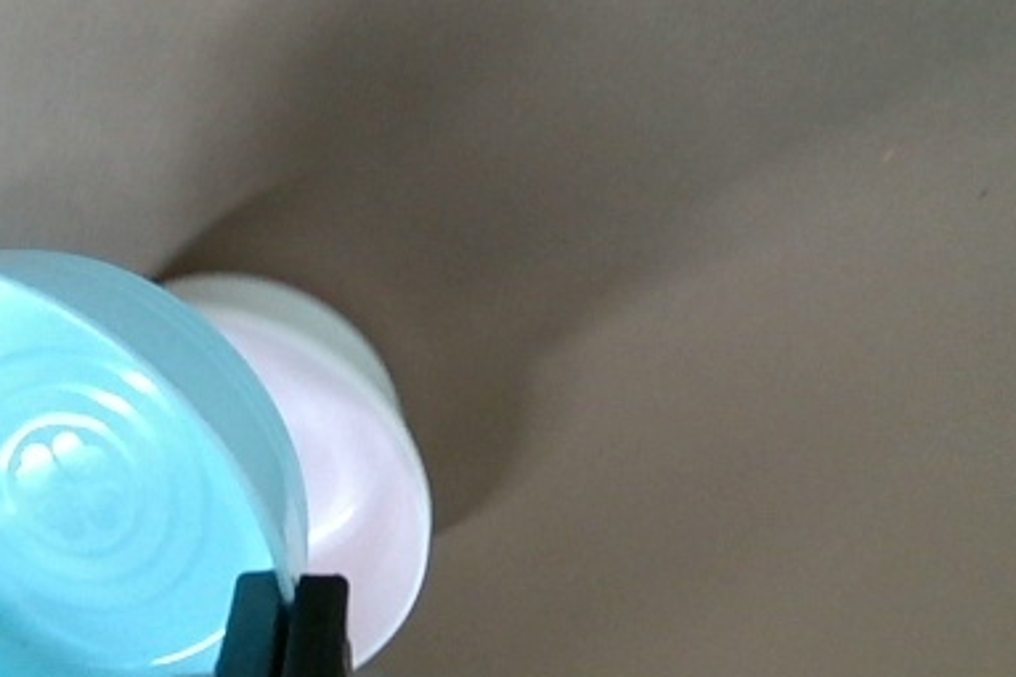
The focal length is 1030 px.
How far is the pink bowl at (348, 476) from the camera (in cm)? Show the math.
Real size ~ 9.8 cm
Opposite edges: (252, 277), (413, 603)
Size in the image = sqrt((413 - 252)**2 + (603 - 277)**2) = 364 px
Depth = focal length * real size / size in the image = 1030 * 9.8 / 364 = 27.7 cm
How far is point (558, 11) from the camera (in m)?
0.260
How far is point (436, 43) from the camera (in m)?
0.267
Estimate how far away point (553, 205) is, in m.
0.281
